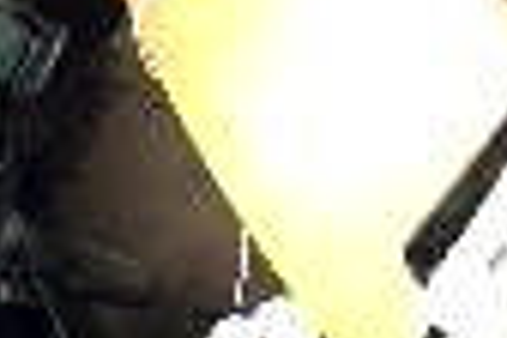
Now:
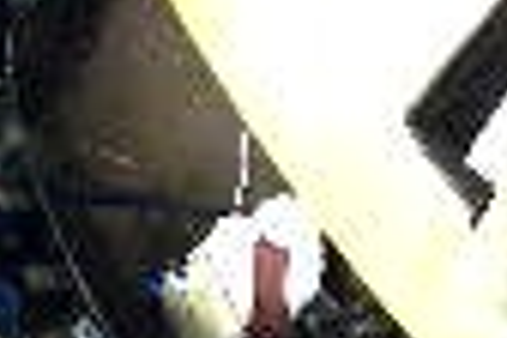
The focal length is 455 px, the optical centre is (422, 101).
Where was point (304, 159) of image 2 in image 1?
[302, 263]
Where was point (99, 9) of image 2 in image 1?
[100, 105]
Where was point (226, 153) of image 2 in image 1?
[225, 255]
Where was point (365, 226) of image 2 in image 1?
[365, 333]
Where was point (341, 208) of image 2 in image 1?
[336, 317]
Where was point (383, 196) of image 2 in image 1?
[382, 304]
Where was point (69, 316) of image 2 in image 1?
out of view
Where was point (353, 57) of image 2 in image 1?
[350, 169]
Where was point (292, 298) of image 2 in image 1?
out of view
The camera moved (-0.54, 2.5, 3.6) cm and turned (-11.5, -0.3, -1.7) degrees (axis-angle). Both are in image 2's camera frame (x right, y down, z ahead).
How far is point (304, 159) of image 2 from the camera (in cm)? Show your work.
In image 1: (302, 263)
Lens distortion: too large to triangulate
Depth ≈ 60.2 cm
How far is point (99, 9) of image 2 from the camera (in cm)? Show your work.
In image 1: (100, 105)
Lens distortion: too large to triangulate
Depth ≈ 255.8 cm
